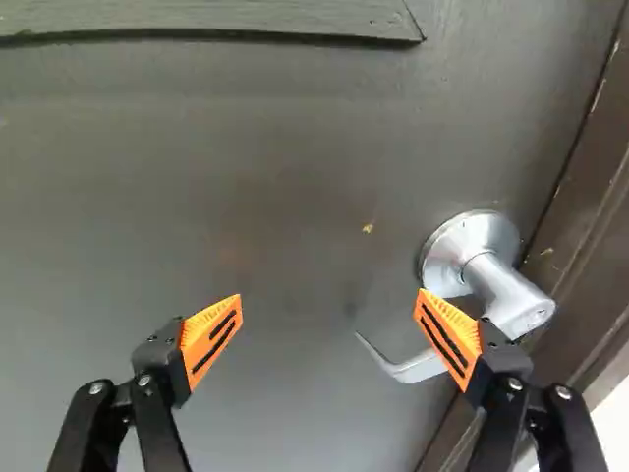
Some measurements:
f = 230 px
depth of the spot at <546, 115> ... 6.2 in
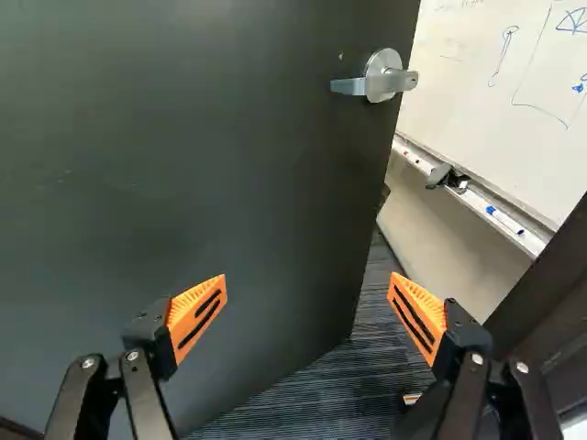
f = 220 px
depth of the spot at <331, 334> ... 34.1 in
